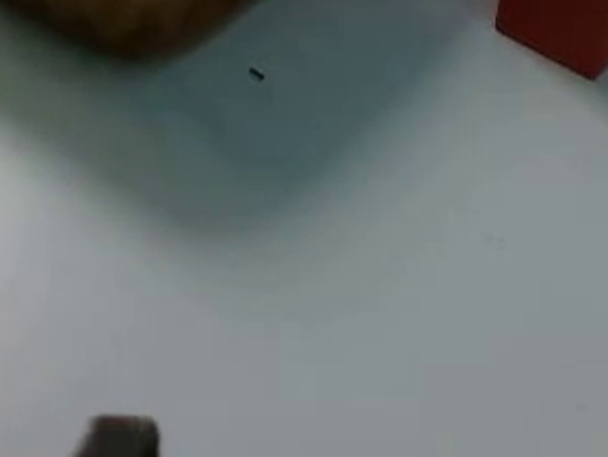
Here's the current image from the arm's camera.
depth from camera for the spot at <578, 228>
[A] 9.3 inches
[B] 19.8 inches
[B] 19.8 inches
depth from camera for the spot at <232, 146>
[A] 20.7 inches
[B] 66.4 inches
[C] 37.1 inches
[A] 20.7 inches
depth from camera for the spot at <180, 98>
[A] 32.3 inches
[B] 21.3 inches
[B] 21.3 inches
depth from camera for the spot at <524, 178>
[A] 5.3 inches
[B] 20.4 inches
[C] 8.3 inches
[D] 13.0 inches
[B] 20.4 inches
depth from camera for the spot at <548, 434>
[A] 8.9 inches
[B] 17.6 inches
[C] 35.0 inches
[B] 17.6 inches
